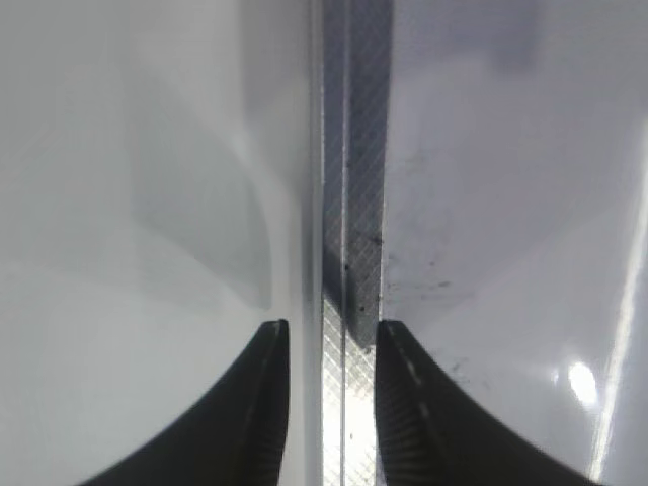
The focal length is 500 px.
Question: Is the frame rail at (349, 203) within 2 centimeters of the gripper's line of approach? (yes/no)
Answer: no

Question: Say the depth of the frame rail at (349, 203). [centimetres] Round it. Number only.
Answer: 12

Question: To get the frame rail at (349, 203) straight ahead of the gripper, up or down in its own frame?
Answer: up

